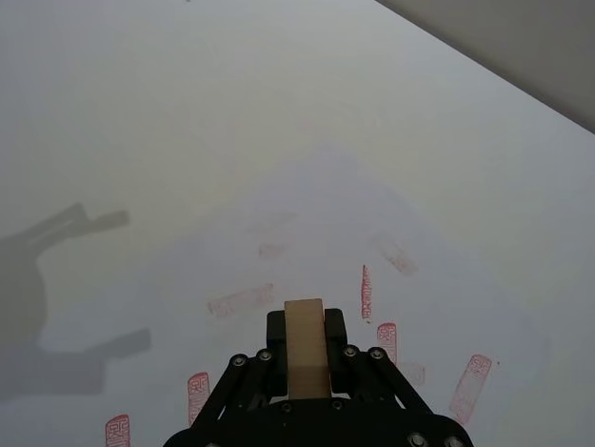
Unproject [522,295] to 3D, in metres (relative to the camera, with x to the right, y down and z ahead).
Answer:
(0.147, 0.048, 0.245)

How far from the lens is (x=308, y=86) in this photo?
0.32 m

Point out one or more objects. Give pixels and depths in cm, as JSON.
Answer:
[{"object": "stamp", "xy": [305, 349], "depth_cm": 15.9}]

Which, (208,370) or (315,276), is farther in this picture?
(315,276)

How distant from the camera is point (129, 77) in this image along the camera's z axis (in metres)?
0.31

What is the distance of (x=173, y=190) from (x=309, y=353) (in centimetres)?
16.4

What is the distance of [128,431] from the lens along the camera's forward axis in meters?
0.20

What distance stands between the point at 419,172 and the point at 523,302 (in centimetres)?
11.2

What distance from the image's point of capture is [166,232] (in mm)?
253

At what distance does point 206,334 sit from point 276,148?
0.472ft

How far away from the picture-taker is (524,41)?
305 mm

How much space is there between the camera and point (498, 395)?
0.22 m

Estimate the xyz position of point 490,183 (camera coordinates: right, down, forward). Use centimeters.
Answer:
(14.5, -3.0, 28.0)

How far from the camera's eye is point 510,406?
217 mm

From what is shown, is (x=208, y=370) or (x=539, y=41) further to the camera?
(x=539, y=41)

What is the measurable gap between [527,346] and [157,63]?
35.0 cm

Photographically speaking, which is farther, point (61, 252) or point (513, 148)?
point (513, 148)

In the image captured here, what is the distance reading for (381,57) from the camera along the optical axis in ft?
1.09
